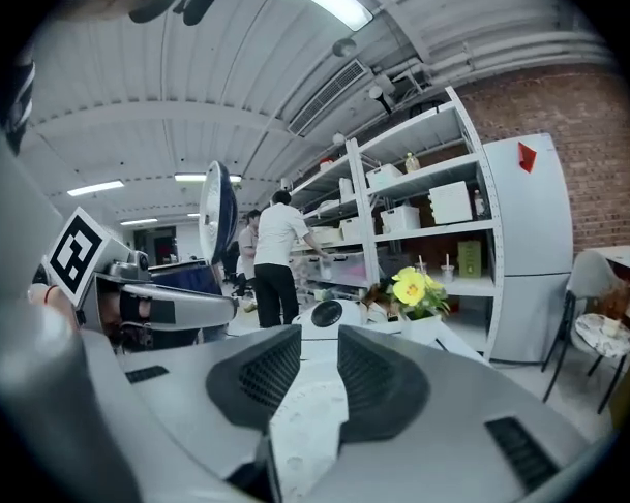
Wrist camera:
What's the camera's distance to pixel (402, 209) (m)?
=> 1.169 metres
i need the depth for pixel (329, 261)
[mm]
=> 1707 millimetres
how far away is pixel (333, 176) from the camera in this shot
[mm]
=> 1784 millimetres
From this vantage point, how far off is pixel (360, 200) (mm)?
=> 1351 millimetres
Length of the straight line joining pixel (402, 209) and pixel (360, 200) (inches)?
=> 14.9 inches
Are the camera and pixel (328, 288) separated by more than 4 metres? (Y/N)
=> N
